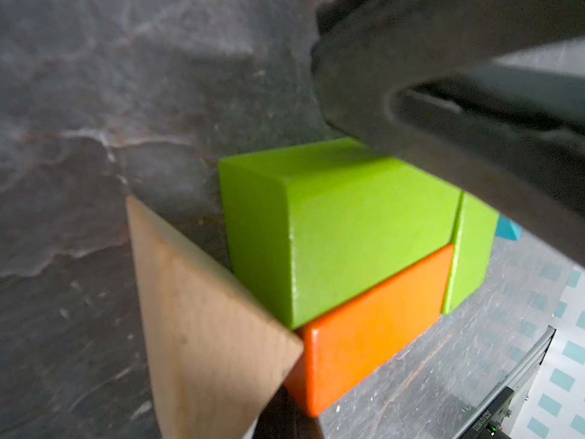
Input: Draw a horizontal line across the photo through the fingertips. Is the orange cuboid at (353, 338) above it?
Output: yes
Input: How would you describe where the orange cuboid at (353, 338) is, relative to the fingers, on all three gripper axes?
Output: right by 0.018 metres, then up by 0.034 metres, then back by 0.007 metres
